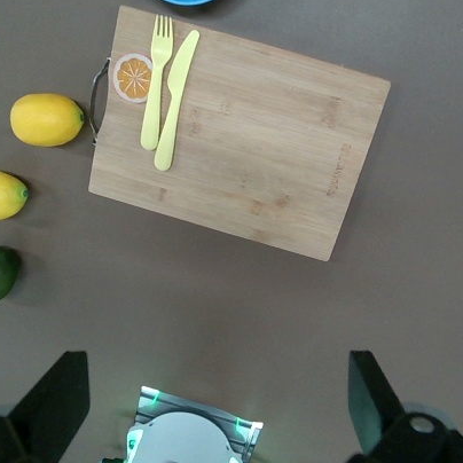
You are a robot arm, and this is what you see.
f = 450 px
The depth of the orange seen at (133,68) is 53.1 cm.
The physical width of the orange seen at (133,68) comes out to 4.7 cm.
The z-distance from the camera to the cutting board is 53.7 cm.
